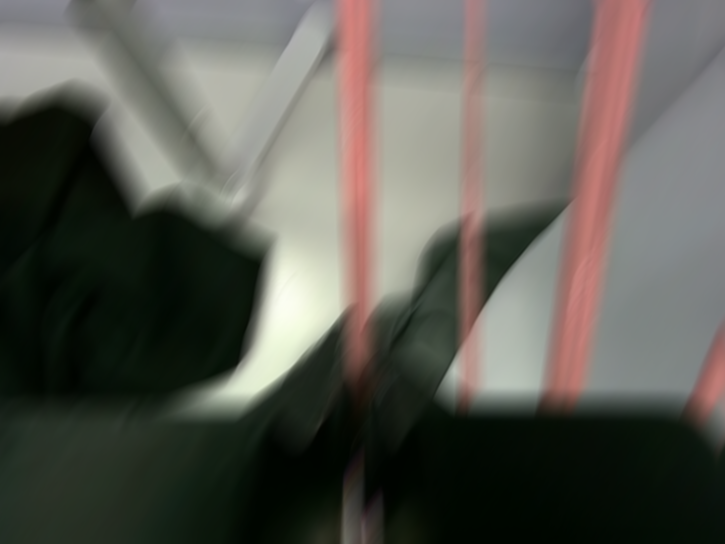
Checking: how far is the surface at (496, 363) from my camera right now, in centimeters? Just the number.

36.4

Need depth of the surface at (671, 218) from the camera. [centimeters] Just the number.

25.5

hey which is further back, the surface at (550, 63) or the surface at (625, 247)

surface at (550, 63)

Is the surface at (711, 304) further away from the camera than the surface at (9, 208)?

no

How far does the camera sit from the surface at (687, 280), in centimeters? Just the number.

24.0

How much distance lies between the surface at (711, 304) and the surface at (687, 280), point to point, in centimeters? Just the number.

2.0

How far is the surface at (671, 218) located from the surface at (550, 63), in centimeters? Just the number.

26.9

